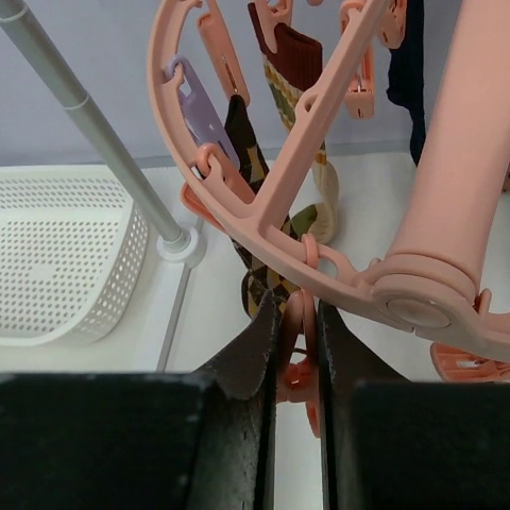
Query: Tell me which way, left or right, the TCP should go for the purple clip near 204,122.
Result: That's left.
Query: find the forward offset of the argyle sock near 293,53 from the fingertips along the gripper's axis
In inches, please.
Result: 6.4 in along the approach axis.
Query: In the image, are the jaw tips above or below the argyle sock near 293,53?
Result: The jaw tips appear below the argyle sock near 293,53 in the image.
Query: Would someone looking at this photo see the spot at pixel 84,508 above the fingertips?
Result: No.
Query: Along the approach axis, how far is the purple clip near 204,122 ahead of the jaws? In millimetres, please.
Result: 78 mm more.
